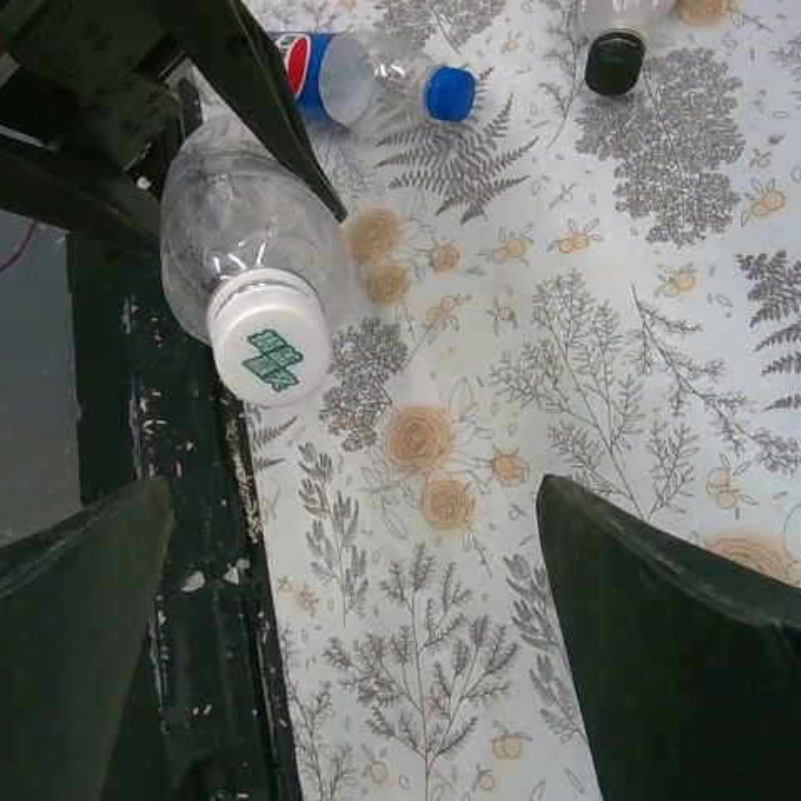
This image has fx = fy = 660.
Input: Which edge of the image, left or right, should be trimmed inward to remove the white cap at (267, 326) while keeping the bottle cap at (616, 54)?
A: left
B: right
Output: A: left
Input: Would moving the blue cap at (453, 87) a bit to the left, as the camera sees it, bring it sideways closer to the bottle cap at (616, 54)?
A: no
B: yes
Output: A: no
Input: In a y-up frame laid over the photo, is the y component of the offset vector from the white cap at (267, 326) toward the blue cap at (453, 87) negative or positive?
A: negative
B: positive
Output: B: positive
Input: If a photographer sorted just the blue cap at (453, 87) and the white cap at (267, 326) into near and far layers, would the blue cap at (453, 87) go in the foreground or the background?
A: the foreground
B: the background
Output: B: the background
